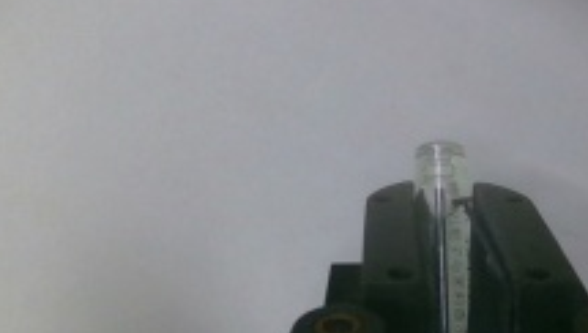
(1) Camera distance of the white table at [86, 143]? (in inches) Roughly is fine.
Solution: roughly 7 in
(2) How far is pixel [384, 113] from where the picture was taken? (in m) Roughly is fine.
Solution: roughly 0.15 m
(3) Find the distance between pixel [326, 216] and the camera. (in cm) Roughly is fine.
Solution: roughly 14 cm
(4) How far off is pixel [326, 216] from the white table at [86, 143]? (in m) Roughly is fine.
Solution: roughly 0.08 m
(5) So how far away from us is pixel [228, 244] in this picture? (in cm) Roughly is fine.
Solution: roughly 15 cm
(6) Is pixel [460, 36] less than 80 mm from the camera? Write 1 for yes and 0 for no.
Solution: 0
